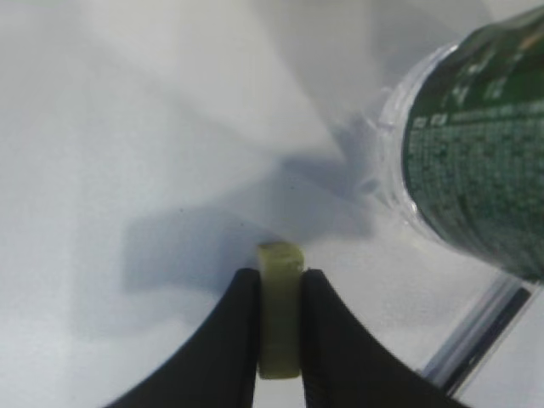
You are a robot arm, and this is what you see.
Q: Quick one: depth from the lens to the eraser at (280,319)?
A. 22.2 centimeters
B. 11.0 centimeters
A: B
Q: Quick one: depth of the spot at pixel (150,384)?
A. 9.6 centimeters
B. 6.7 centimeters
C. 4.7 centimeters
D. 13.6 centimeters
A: B
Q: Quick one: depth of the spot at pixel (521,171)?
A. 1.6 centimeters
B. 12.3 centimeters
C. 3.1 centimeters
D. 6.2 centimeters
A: D
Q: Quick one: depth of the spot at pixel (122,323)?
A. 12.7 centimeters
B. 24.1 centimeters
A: A
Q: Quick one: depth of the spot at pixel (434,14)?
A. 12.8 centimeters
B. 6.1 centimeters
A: A
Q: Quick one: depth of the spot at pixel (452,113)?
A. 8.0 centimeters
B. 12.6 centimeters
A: A
